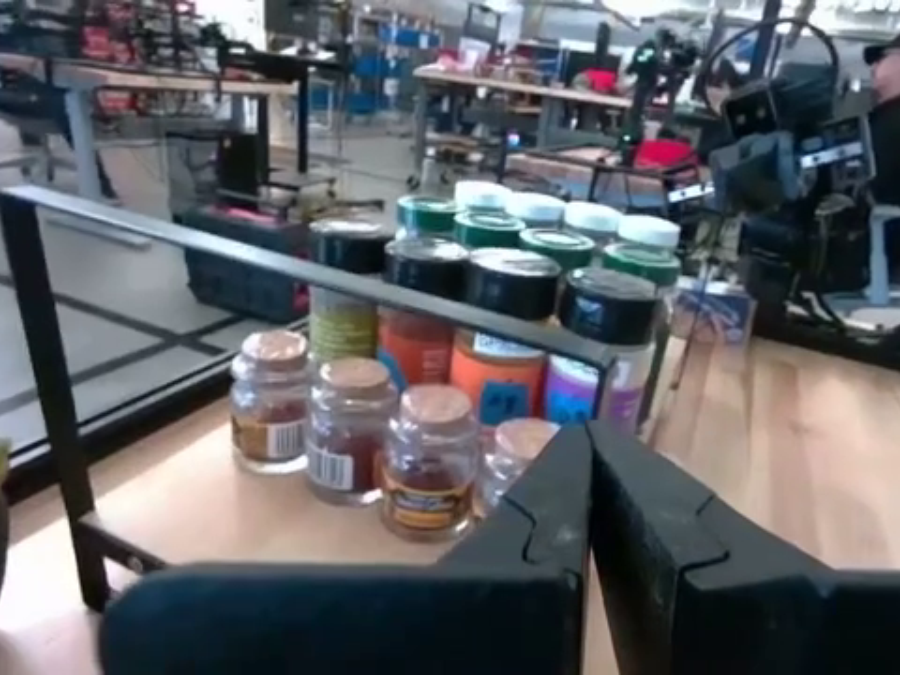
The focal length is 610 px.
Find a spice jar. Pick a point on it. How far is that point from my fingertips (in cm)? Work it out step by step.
Where the fingertips would meet: pixel (585, 448), depth ≈ 11.0 cm
Spice jar: pixel (432, 456), depth ≈ 24.5 cm
Forward = object depth − fingertip depth = 24.5 − 11.0 = 13.5 cm
Right of the fingertips ≈ -4.9 cm
Down from the fingertips ≈ 2.7 cm
Straight-line distance = √(forward² + right² + down²) = √(13.5² + (-4.9)² + 2.7²) = 14.6 cm
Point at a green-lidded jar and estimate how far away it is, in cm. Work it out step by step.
Position in the image: (484, 231)
Edge pixels: (456, 230), (524, 230)
Span in pixels = 524 − 456 = 68 px
Actual span ≈ 4.0 cm
Depth = focal length × actual span / span in pixels = 610 × 4.0 / 68 = 35.9 cm
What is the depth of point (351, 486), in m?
0.267
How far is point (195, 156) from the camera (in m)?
3.429
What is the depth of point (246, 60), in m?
3.594
